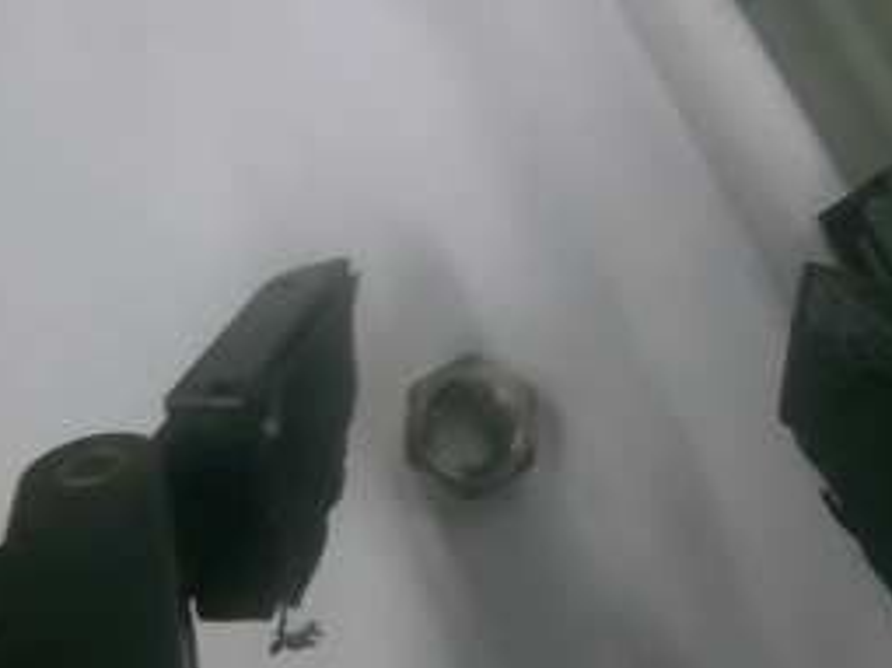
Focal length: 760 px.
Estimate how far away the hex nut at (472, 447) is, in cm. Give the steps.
Real size ≈ 2.3 cm
Opposite edges: (472, 354), (472, 498)
Size in the image = 498 - 354 = 144 px
Distance = focal length * real size / size in the image = 760 * 2.3 / 144 = 12.1 cm
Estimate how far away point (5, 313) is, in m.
0.137
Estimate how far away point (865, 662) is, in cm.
12.5
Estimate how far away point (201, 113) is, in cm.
14.4
